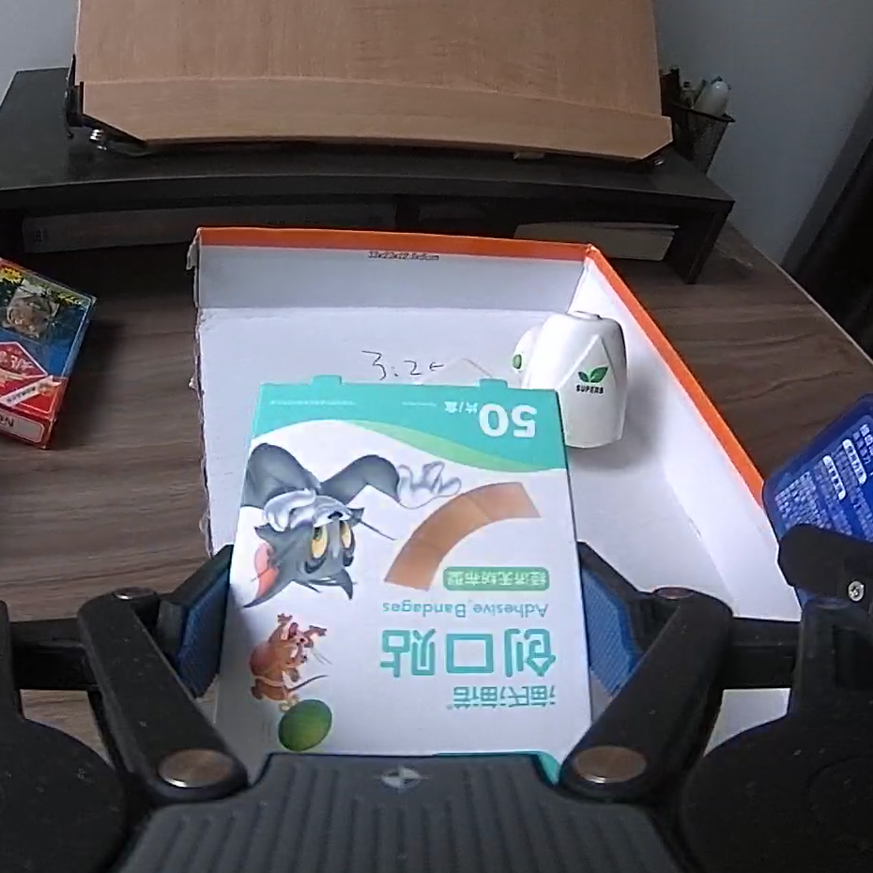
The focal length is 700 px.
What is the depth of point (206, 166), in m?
0.328
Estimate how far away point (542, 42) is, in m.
0.410
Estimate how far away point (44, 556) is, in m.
0.241
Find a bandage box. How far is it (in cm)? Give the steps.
Position in the image: (410, 566)
Endpoints: (230, 575), (579, 574)
Apparent size = sqrt((579 - 230)^2 + (575 - 574)^2) = 349 px
Actual size ≈ 6.6 cm
Distance = focal length * actual size / apparent size = 700 * 6.6 / 349 = 13.2 cm
